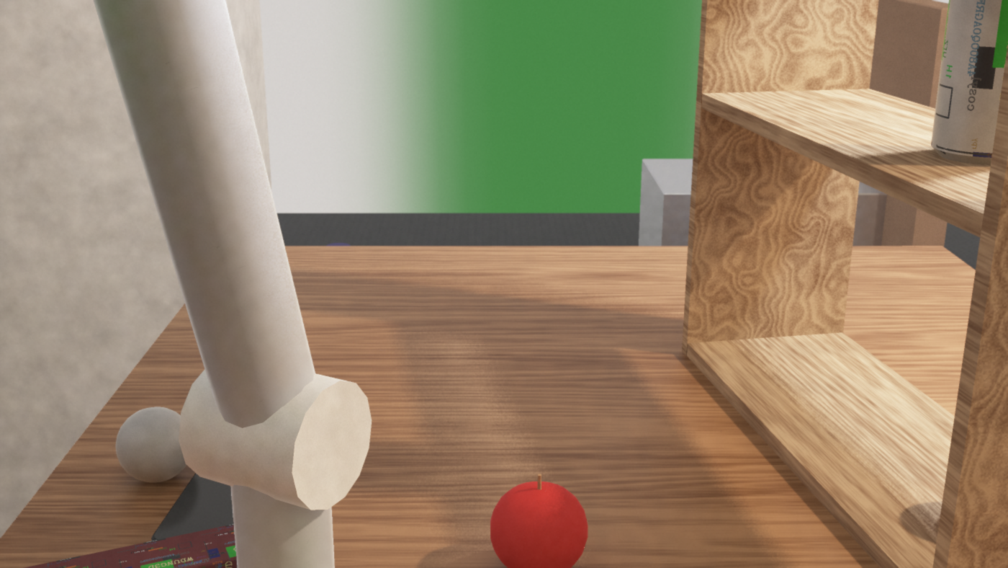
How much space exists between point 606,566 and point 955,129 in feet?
1.205

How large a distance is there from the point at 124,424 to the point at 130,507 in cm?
6.3

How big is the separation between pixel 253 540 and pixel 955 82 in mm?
518

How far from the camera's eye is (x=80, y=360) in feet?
6.571

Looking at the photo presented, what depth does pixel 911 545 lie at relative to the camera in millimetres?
740

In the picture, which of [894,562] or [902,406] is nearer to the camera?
[894,562]

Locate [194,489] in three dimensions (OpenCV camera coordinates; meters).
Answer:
(-0.228, 0.151, 0.820)

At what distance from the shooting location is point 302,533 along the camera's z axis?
582 mm

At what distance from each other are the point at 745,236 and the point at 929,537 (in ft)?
1.267

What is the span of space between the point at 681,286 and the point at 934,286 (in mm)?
297

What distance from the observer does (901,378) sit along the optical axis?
1.006m

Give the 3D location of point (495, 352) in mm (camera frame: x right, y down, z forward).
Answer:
(-9, 68, 1099)

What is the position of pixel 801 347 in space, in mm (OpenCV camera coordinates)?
(290, 61, 1080)

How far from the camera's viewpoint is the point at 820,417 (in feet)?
3.044

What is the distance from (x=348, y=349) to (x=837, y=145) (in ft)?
1.739

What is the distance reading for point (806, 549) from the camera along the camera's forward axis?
76.0 cm

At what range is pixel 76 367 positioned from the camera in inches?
79.02

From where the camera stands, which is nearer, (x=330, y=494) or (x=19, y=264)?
(x=330, y=494)

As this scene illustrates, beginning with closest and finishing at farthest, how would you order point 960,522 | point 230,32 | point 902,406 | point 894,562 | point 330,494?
point 230,32 → point 330,494 → point 960,522 → point 894,562 → point 902,406

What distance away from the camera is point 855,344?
1087mm

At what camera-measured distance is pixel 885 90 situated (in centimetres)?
340.3

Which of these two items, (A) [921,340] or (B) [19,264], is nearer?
(A) [921,340]

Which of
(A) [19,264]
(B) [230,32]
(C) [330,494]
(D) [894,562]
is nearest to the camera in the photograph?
(B) [230,32]
